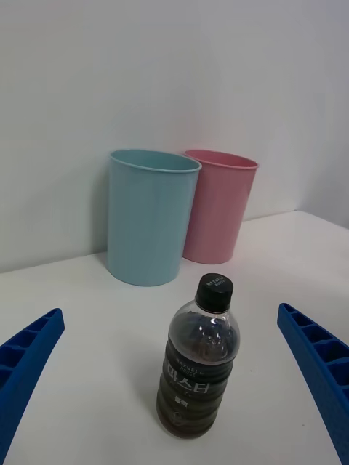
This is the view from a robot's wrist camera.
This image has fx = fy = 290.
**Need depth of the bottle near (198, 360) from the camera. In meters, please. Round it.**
0.25 meters

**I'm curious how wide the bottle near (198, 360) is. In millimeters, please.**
66 millimeters

